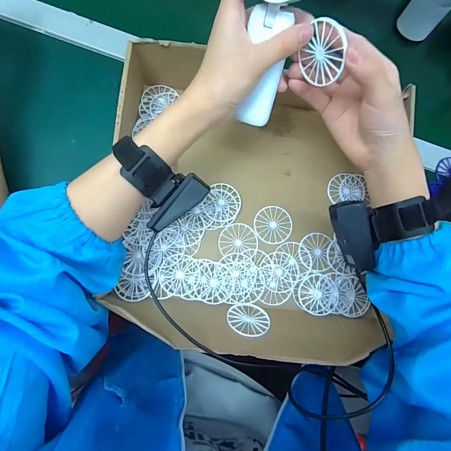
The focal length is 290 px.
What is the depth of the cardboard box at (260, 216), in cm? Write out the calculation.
Opposite edges: (192, 43), (192, 349)
True size ≈ 38.7 cm
Size in pixels = 349 − 43 = 306 px
Distance from the camera = focal length × true size ÷ size in pixels = 290 × 38.7 ÷ 306 = 36.7 cm
